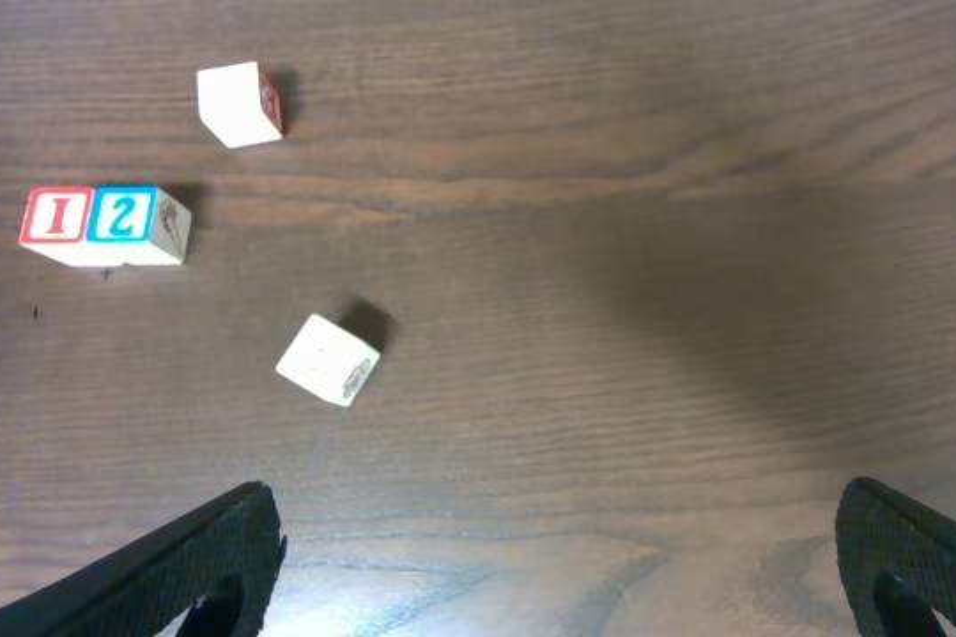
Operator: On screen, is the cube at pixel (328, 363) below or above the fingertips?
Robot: Above.
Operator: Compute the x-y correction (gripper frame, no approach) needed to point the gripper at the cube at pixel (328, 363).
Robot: 10.0cm to the left, 5.5cm down.
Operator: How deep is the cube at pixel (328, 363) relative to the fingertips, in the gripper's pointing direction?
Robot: Roughly 15.3cm.
